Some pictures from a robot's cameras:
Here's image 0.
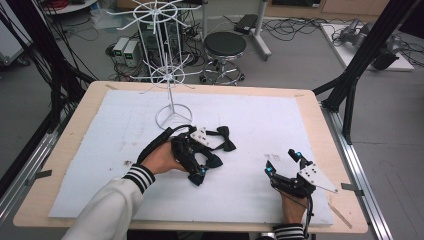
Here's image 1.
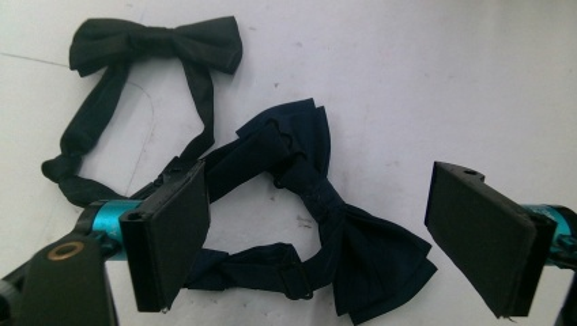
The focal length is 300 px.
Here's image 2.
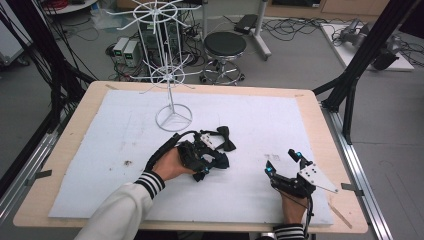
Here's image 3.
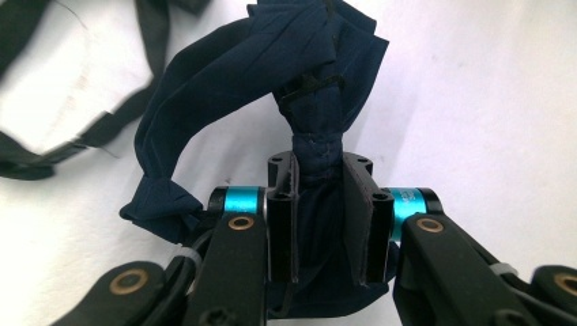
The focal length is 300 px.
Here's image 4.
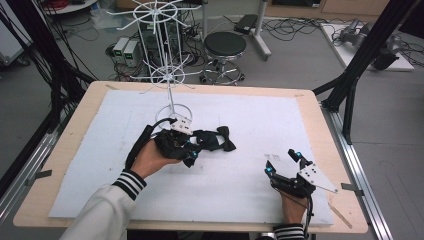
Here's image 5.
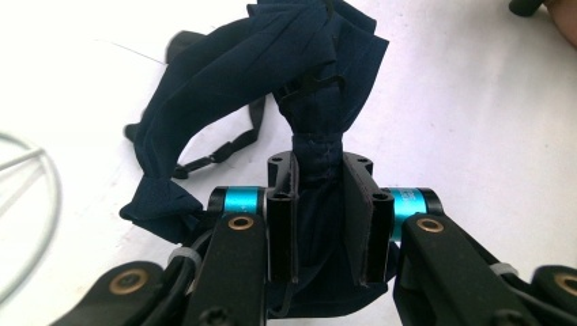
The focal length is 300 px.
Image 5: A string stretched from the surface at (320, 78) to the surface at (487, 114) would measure 20.4 centimetres.
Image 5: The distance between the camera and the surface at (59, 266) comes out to 17.9 centimetres.
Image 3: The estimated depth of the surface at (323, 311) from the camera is 9.6 centimetres.
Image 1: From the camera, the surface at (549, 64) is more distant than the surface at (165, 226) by 10.7 centimetres.
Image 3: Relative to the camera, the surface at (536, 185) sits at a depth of 14.1 centimetres.
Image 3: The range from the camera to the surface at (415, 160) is 13.9 centimetres.
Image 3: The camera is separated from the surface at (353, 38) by 9.1 centimetres.
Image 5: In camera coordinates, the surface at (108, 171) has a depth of 20.4 centimetres.
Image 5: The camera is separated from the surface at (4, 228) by 18.7 centimetres.
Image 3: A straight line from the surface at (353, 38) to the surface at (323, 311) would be 8.8 centimetres long.
